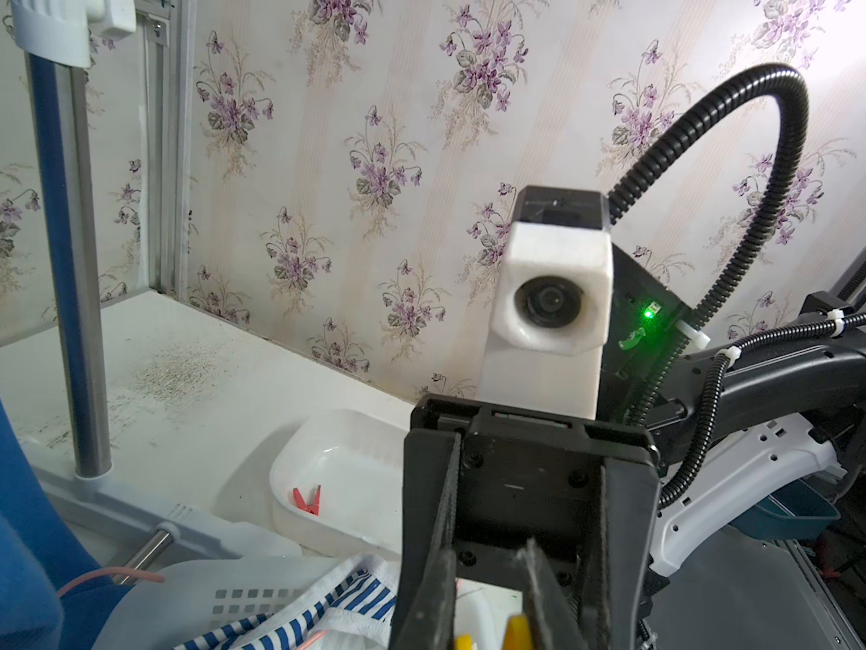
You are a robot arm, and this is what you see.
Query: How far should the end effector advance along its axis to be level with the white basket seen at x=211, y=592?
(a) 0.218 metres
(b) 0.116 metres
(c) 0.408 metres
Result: b
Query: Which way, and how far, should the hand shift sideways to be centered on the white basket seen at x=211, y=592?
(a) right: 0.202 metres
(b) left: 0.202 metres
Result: b
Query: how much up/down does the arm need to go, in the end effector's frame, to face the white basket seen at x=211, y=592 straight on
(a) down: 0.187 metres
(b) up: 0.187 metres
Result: a
